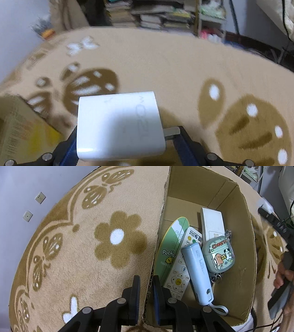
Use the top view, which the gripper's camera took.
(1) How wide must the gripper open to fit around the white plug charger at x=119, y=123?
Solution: 60 millimetres
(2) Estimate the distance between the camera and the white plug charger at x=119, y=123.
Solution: 98 millimetres
